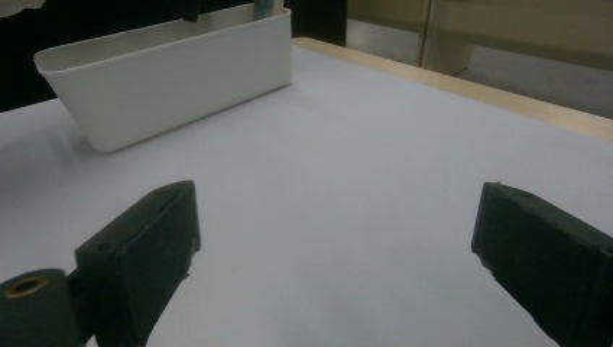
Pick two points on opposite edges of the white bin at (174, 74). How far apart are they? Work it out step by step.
True span ≈ 26.0 cm
Opposite edges: (66, 105), (291, 25)
Span in pixels = √((291 − 66)² + (105 − 25)²) = 239 px
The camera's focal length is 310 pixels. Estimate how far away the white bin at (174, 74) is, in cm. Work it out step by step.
Distance = focal length × true span / span in pixels = 310 × 26.0 / 239 = 33.7 cm
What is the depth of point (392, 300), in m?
0.194
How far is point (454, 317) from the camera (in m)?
0.183
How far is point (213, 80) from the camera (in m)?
0.366
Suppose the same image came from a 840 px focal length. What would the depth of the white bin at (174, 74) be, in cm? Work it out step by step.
Distance = focal length × true span / span in pixels = 840 × 26.0 / 239 = 91.4 cm
